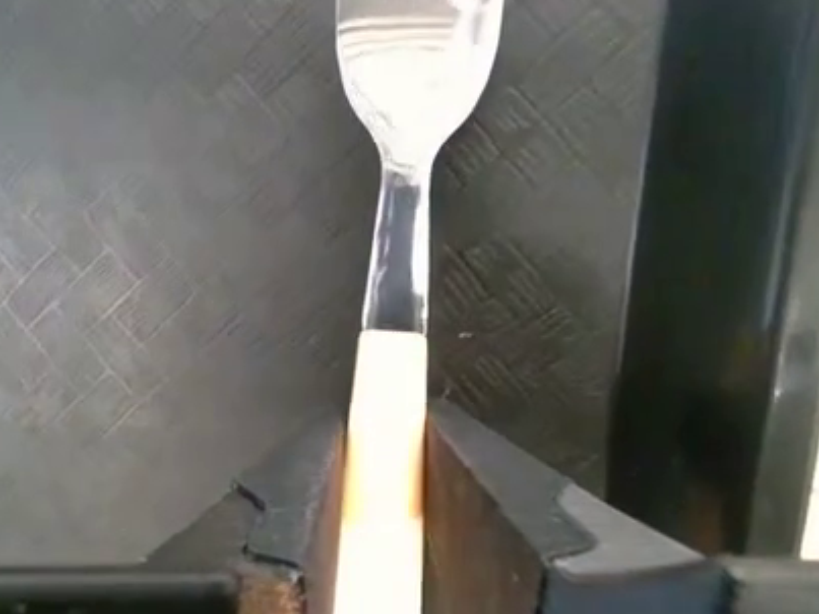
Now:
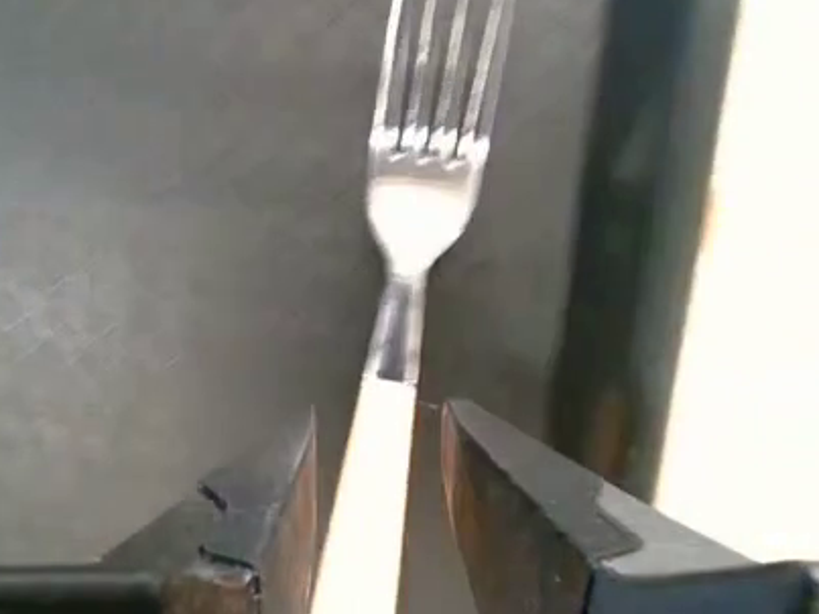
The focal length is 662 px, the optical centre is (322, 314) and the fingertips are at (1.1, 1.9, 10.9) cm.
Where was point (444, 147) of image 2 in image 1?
out of view
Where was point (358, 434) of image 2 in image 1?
[359, 403]
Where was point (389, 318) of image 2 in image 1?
[386, 235]
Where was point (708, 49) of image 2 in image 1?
out of view
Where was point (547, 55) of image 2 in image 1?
out of view
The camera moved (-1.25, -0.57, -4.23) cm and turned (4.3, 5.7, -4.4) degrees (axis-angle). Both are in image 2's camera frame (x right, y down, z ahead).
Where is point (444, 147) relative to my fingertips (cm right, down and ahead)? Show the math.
Same point in image 1: out of view, so can't triangulate
Estimated depth ≈ 15.0 cm
Right of the camera = (x - centre x) × depth / focal length = (444 - 322) × 15.0 / 662 = 2.8 cm
Down from the camera = (y - centre y) × depth / focal length = (147 - 314) × 15.0 / 662 = -3.8 cm
From the fingertips = (right, down, depth) - fingertips = (2.8, -3.8, 15.0) - (1.1, 1.9, 10.9) = (1.7, -5.7, 4.1) cm
Would the fingertips close on that exact spot? no
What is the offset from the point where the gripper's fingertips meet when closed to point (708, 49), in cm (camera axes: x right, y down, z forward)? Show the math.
Same point in image 1: out of view, so can't triangulate
Estimated depth ≈ 12.7 cm
Right of the camera = (x - centre x) × depth / focal length = (708 - 322) × 12.7 / 662 = 7.4 cm
Down from the camera = (y - centre y) × depth / focal length = (49 - 314) × 12.7 / 662 = -5.1 cm
From the fingertips = (right, down, depth) - fingertips = (7.4, -5.1, 12.7) - (1.1, 1.9, 10.9) = (6.3, -7.0, 1.8) cm
Would the fingertips close on that exact spot? no
